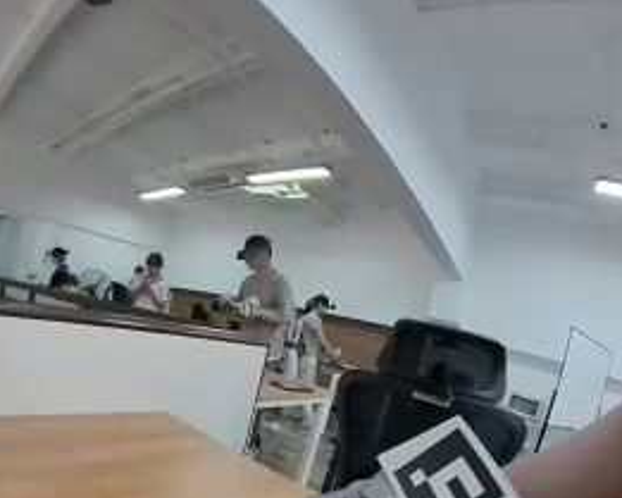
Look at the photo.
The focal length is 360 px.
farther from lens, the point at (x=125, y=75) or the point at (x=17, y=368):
the point at (x=125, y=75)
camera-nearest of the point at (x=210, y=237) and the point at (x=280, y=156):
the point at (x=280, y=156)
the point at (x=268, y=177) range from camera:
4.6 m
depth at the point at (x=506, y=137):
3.6 m
